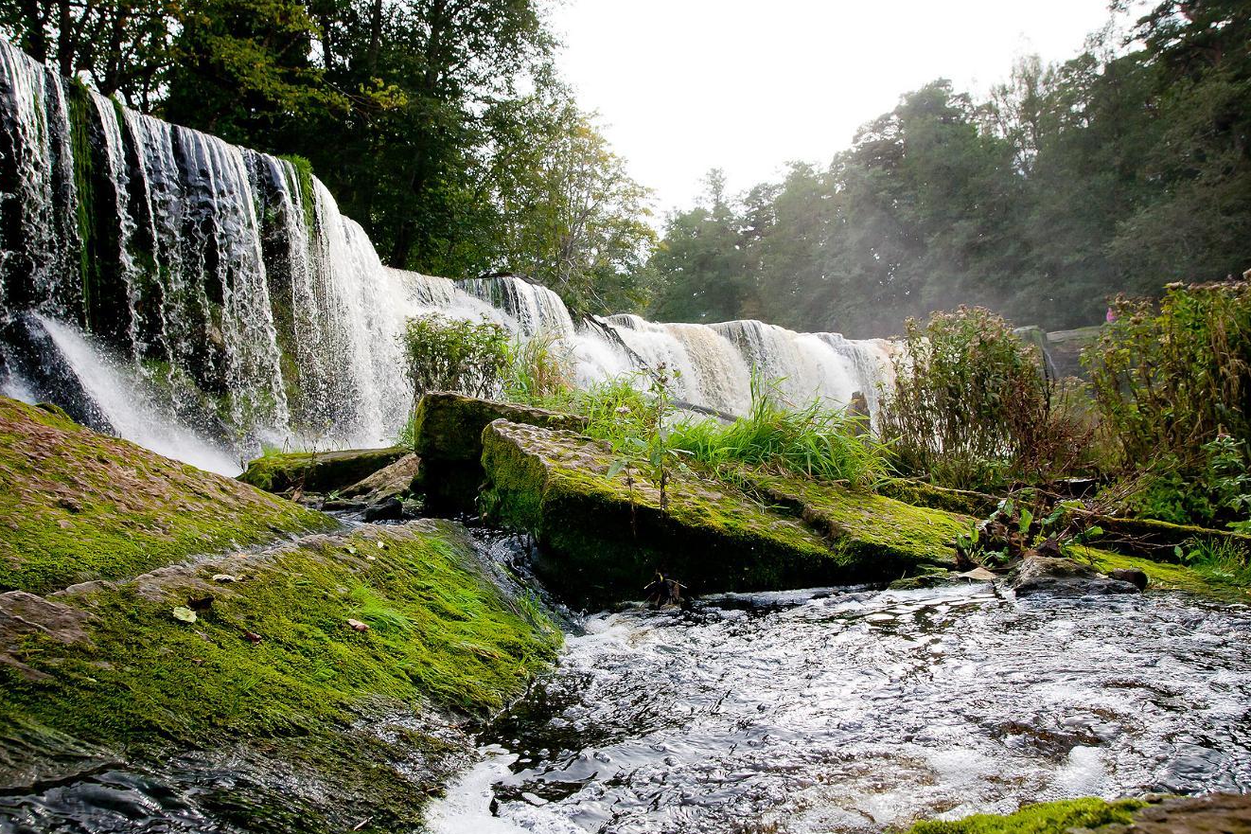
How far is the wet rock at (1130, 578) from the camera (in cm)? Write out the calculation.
Edge pixels: (1112, 569), (1148, 583)
True size ≈ 17.6 cm
Size in pixels = √((1148 − 1112)² + (583 − 569)²) = 39 px
Focal length ≈ 660 px
Distance = focal length × true size ÷ size in pixels = 660 × 17.6 ÷ 39 = 297.8 cm
